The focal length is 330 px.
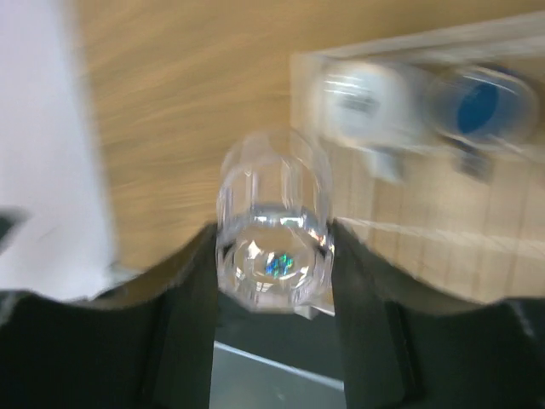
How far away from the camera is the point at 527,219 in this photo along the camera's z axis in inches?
12.34

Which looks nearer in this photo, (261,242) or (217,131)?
(261,242)

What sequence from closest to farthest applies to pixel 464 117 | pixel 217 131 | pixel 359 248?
pixel 359 248
pixel 464 117
pixel 217 131

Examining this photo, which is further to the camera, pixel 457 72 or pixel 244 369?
pixel 244 369

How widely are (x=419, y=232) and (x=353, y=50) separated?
9.18 inches

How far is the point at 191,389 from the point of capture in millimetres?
96

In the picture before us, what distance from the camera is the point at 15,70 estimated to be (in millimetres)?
709

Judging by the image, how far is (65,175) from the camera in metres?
0.779

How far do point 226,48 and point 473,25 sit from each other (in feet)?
1.131

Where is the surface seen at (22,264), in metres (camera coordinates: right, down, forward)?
(-0.544, 0.103, 0.708)

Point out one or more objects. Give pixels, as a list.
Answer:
- small clear glass (272, 222)

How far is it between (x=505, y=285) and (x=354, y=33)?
32.8cm

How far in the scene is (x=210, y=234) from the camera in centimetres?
13.0

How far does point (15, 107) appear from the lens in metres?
0.707

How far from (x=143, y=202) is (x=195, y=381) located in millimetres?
661

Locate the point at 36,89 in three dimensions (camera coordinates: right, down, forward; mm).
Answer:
(-541, -287, 738)

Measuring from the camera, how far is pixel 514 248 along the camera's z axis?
32.3cm

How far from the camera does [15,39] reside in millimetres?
711
